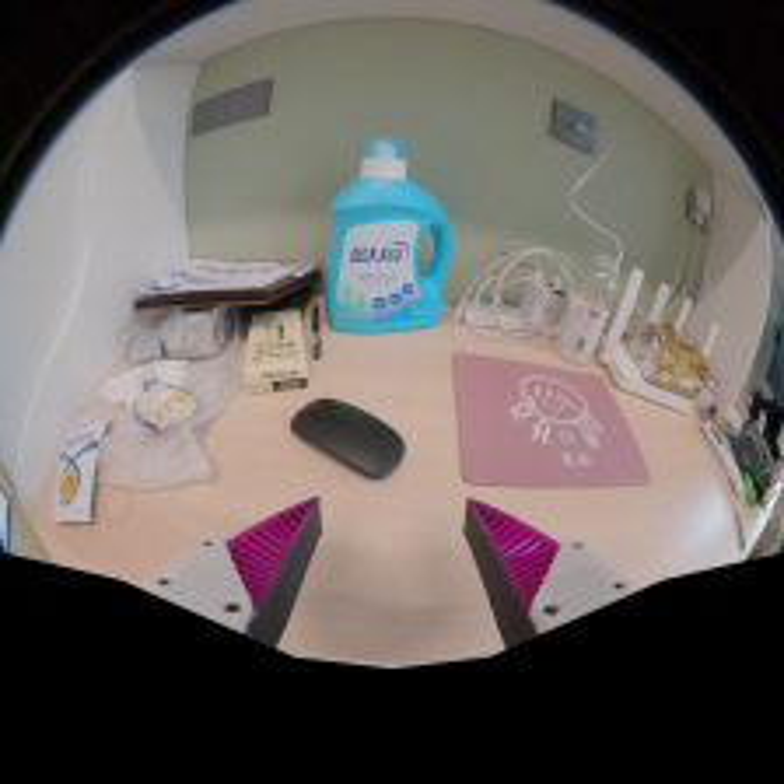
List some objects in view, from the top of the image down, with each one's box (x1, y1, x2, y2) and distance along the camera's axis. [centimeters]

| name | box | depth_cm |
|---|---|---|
| blue detergent bottle | [326, 140, 452, 332] | 38.6 |
| white cable | [452, 147, 623, 350] | 49.0 |
| paper stack | [133, 259, 318, 308] | 39.6 |
| white wifi router | [598, 270, 718, 413] | 41.3 |
| beige box | [245, 308, 308, 392] | 34.4 |
| clear plastic bag | [84, 340, 242, 490] | 27.4 |
| pink mouse pad | [452, 354, 651, 486] | 32.3 |
| black computer mouse | [290, 399, 406, 480] | 27.5 |

